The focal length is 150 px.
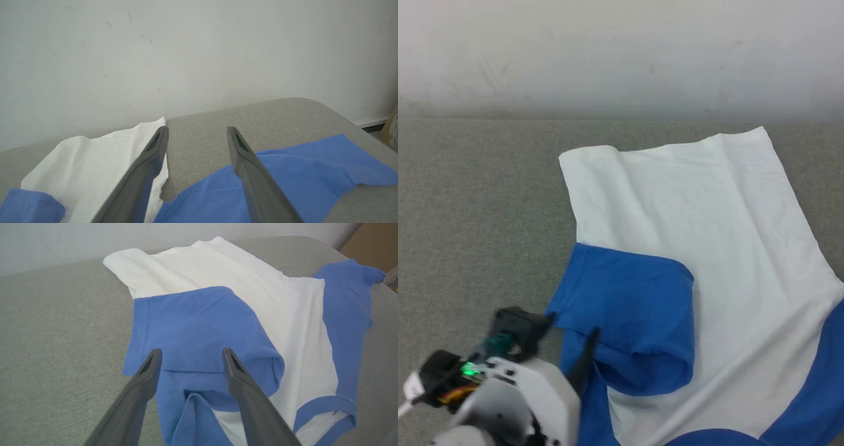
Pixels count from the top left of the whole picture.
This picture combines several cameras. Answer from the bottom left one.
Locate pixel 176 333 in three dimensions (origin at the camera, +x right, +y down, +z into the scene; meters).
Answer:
(-0.025, 0.004, 0.183)

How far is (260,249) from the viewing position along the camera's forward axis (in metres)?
0.33

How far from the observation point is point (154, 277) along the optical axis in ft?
0.81

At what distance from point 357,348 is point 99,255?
0.61 meters

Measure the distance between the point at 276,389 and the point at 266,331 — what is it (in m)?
0.08

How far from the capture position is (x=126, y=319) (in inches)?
8.11

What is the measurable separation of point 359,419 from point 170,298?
0.27 metres

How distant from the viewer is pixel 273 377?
164 millimetres

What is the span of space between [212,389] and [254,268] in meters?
0.24

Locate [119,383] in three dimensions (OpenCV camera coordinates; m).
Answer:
(-0.084, 0.057, 0.163)

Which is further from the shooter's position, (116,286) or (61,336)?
(116,286)

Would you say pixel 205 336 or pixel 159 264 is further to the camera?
pixel 159 264

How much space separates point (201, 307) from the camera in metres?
0.20

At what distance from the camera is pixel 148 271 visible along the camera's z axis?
0.26 metres

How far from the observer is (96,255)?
1.421 feet

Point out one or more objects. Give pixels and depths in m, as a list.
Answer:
- blue neckband [323,406]: 0.163 m

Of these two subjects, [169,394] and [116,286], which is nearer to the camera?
[169,394]

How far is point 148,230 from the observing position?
433 mm
